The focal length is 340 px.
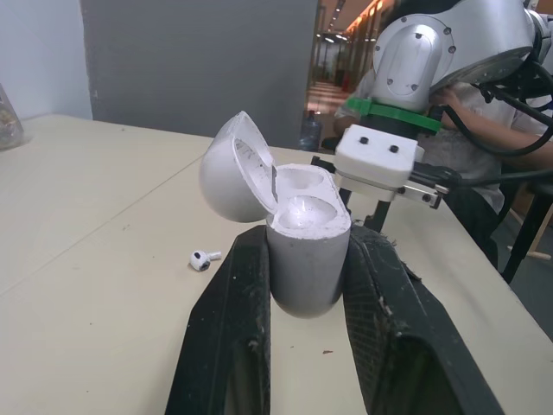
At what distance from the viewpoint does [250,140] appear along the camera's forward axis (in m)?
0.094

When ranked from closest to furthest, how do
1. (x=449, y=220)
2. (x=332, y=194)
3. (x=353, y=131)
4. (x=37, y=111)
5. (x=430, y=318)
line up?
(x=430, y=318), (x=332, y=194), (x=353, y=131), (x=449, y=220), (x=37, y=111)

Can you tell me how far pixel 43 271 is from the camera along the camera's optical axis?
0.839 ft

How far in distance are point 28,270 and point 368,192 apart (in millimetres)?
256

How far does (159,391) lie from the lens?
179 millimetres

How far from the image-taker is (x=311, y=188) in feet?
0.314

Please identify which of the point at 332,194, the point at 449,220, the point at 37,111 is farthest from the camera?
the point at 37,111

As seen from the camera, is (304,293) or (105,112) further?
(105,112)

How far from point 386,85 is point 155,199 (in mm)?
272

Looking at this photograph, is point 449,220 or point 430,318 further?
point 449,220

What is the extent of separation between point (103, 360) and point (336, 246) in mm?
180

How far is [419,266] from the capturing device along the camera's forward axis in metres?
0.320

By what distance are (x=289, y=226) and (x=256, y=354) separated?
0.097 feet

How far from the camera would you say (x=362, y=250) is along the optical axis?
7.6cm

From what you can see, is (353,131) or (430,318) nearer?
(430,318)

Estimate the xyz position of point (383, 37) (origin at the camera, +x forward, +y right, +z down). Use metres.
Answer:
(0.253, 0.079, -0.127)

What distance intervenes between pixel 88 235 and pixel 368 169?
0.828 ft

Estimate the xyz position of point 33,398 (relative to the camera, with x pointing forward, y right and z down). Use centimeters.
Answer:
(16.9, -12.3, 9.6)

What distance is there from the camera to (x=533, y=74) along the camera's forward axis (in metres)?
0.254

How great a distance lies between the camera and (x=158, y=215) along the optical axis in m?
0.353

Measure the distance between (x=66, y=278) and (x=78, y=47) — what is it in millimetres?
688

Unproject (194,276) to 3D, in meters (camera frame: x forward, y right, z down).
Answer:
(0.269, -0.066, 0.054)

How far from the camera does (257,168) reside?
0.295ft
